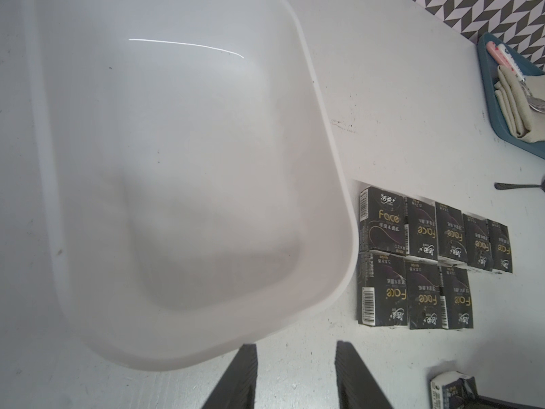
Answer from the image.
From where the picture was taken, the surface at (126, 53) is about 199 mm away.
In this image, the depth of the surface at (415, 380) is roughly 229 mm.
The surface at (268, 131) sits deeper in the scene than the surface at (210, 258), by 48 mm.
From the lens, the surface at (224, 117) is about 218 mm away.
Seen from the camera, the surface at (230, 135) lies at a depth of 215 mm.
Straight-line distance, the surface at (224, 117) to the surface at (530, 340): 497 mm.
